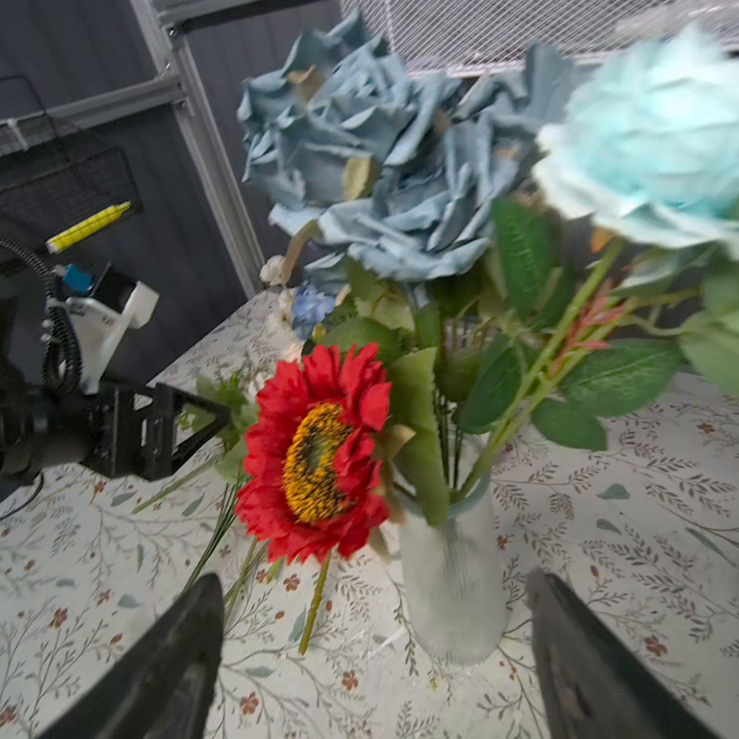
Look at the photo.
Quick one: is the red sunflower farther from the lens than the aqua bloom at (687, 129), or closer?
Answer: farther
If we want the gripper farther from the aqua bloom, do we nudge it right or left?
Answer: left
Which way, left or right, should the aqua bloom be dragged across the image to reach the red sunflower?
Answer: left
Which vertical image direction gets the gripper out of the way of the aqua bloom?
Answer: down
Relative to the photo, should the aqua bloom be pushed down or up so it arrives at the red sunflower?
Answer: down
